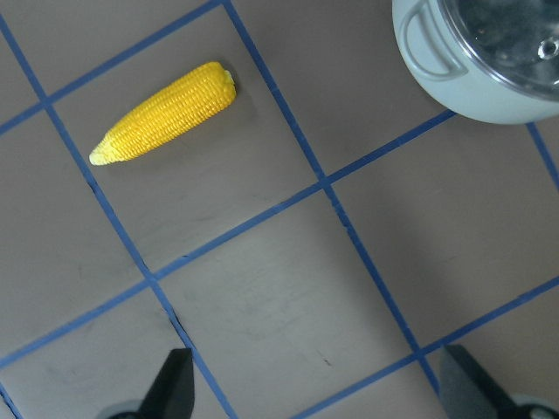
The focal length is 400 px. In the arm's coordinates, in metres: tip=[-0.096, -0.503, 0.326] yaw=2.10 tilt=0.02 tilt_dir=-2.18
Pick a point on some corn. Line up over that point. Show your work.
Corn: at (203, 92)
Where the gripper would land: (294, 234)
Gap right in the image: about -0.097 m
Gap up in the image: about 0.160 m
Image right, in the arm's axes = (cos(yaw), sin(yaw)) = (cos(2.10), sin(2.10)) = (-0.505, 0.863)
Image up, in the arm's axes = (-sin(yaw), cos(yaw)) = (-0.863, -0.505)
Move = gap right * image right + gap up * image up = -0.097 * (-0.505, 0.863) + 0.160 * (-0.863, -0.505) = (-0.089, -0.165) m
New position = tip + move = (-0.096, -0.503) + (-0.089, -0.165) = (-0.185, -0.668) m
Distance to move = sqrt((-0.089)^2 + (-0.165)^2) = 0.187 m
Lined up before the move (within 0.02 m)? 0.187 >= 0.02, so no
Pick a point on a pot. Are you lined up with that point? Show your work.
Pot: at (484, 56)
Where the gripper would land: (294, 234)
Gap right in the image: about 0.156 m
Gap up in the image: about 0.168 m
Image right, in the arm's axes = (cos(yaw), sin(yaw)) = (cos(2.10), sin(2.10)) = (-0.505, 0.863)
Image up, in the arm's axes = (-sin(yaw), cos(yaw)) = (-0.863, -0.505)
Move = gap right * image right + gap up * image up = 0.156 * (-0.505, 0.863) + 0.168 * (-0.863, -0.505) = (-0.224, 0.050) m
New position = tip + move = (-0.096, -0.503) + (-0.224, 0.050) = (-0.320, -0.453) m
Distance to move = sqrt((-0.224)^2 + 0.050^2) = 0.230 m
Lined up (within 0.02 m)? 0.230 >= 0.02, so no
